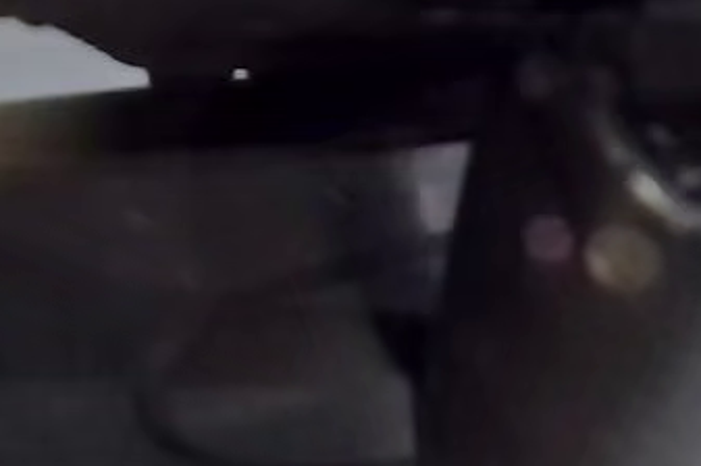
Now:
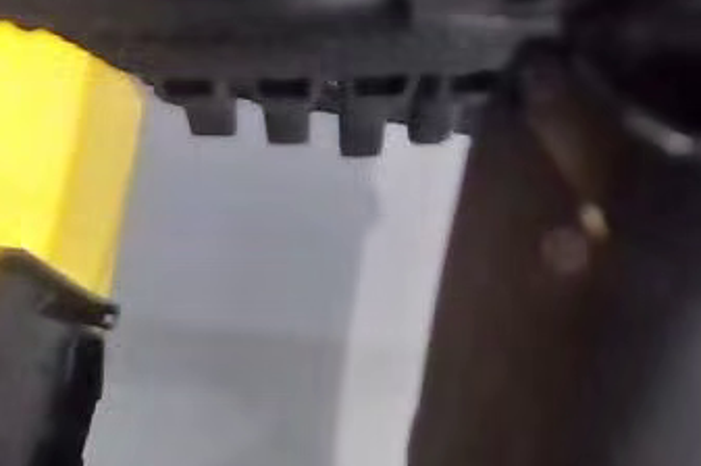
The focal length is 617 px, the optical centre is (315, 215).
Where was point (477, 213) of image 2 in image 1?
on the gripper
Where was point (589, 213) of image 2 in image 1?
moved
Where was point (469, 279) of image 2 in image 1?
on the gripper
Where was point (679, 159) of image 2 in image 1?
on the gripper
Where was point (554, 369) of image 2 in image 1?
on the gripper
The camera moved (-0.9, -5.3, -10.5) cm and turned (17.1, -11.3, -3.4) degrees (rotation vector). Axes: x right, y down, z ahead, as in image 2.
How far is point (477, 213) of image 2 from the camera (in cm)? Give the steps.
In image 1: it moves with the camera, so can't triangulate
Estimated depth ≈ 6.2 cm
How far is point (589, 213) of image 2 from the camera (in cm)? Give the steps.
In image 1: it moved, so can't triangulate
Estimated depth ≈ 4.8 cm
